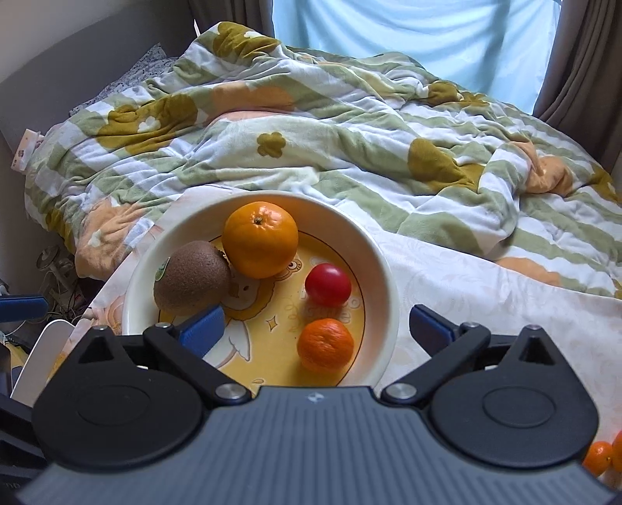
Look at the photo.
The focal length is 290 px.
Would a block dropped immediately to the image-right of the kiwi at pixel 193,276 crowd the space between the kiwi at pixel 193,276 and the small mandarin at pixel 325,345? yes
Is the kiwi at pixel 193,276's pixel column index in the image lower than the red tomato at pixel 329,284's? yes
